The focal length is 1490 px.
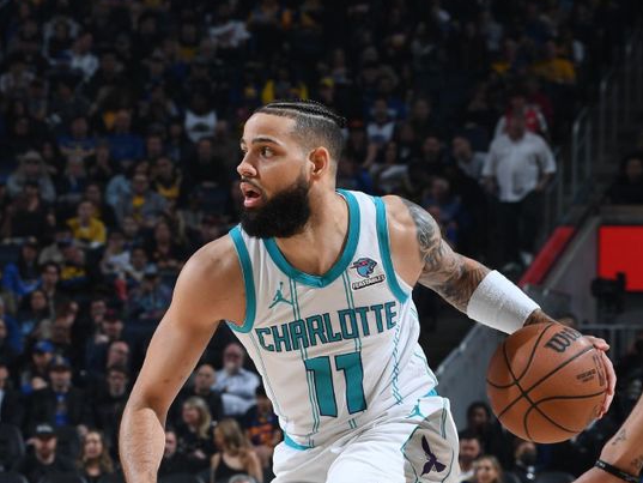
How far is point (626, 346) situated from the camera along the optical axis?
47.6ft

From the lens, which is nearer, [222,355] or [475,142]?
[222,355]

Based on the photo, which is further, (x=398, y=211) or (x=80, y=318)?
(x=80, y=318)

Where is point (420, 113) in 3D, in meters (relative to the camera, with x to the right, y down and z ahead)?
(1.09, -1.40, 16.38)

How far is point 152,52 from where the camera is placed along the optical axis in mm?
18498

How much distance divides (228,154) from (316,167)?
39.4ft

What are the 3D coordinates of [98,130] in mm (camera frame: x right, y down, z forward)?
(-2579, -1290, 17314)

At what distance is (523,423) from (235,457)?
6.76 meters

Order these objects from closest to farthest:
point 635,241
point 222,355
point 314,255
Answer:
point 314,255 < point 222,355 < point 635,241

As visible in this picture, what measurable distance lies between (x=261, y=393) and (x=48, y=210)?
4140mm

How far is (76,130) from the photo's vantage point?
16940 millimetres

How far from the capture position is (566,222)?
52.7ft

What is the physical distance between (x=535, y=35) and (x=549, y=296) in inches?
186

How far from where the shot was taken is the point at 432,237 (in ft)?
17.2

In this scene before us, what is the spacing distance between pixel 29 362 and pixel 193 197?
10.2 ft

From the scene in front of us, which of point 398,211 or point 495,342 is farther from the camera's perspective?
point 495,342

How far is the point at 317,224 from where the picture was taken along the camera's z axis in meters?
5.11

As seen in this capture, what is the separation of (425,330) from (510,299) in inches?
380

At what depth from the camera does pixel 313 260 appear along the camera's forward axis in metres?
5.08

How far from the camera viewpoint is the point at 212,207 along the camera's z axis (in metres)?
16.1

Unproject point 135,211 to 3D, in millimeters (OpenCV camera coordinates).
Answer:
(-1951, -315, 15722)

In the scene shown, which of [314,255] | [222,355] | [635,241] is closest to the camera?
[314,255]

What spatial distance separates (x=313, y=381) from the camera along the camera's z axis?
497 centimetres
